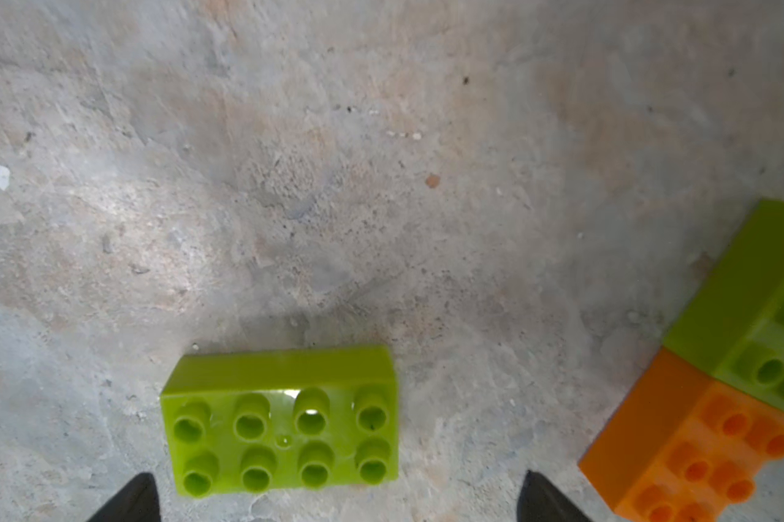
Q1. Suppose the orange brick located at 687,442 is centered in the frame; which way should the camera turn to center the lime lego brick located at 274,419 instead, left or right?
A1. left

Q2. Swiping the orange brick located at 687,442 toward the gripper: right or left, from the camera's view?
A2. left

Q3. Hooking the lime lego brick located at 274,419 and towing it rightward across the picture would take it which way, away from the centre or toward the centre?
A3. toward the centre

